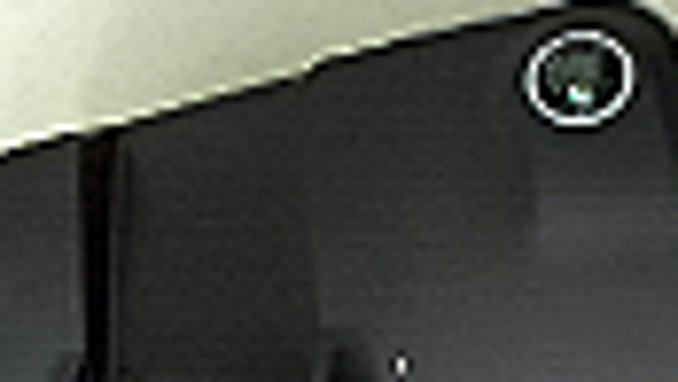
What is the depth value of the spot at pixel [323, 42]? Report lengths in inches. Around 30.4 inches.
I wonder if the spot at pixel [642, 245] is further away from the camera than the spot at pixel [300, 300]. No.
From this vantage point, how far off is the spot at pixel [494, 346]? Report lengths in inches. Around 16.4 inches.
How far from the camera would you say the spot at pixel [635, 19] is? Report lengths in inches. Around 16.3 inches.
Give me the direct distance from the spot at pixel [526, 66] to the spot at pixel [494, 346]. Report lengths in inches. Around 6.4 inches.
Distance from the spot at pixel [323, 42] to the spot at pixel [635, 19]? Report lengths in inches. Around 15.9 inches.
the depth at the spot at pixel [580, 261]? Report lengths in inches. Around 16.2 inches.
